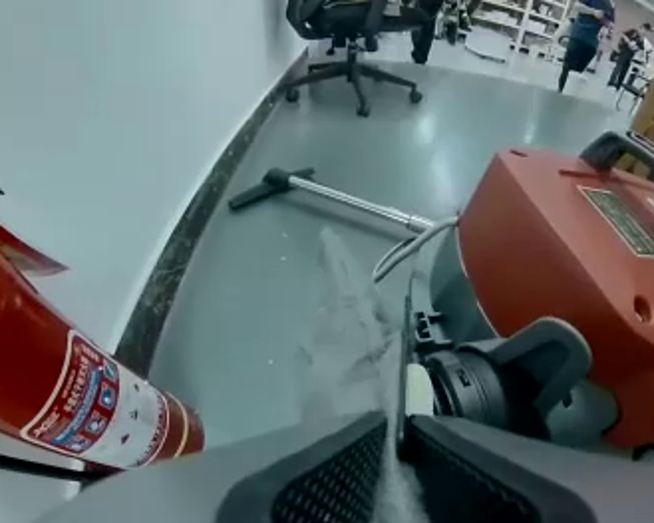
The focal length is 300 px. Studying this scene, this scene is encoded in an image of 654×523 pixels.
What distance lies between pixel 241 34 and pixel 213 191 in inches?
21.85

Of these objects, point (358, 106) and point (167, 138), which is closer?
point (167, 138)

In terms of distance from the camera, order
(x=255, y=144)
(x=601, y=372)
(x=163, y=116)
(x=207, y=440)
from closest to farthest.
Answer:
(x=601, y=372) → (x=207, y=440) → (x=163, y=116) → (x=255, y=144)

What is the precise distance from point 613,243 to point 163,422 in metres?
0.486

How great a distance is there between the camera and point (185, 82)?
24.61 inches

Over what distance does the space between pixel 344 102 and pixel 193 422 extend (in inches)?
56.71

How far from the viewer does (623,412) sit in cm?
9.2

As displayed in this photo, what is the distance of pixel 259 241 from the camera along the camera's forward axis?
73.3cm

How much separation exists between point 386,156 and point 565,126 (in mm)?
1416

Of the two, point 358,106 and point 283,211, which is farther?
point 358,106

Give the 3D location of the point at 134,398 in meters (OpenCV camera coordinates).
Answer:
(-0.225, 0.150, 0.308)

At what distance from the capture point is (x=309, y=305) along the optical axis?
1.993 feet

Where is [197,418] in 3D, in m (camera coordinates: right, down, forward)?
(-0.221, 0.253, 0.458)

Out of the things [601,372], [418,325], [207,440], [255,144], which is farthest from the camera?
[255,144]

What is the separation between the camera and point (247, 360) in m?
0.536

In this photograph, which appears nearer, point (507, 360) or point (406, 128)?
point (507, 360)

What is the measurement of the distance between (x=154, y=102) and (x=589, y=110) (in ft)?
10.168

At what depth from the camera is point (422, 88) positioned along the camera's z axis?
5.283 feet

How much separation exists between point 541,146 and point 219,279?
1497 mm

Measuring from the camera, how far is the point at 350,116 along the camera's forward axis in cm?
127.7

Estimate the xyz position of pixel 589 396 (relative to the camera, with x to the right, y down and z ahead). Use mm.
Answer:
(119, 64, 97)

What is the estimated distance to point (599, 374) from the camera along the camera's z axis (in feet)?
0.308

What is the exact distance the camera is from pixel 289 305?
61.1 centimetres
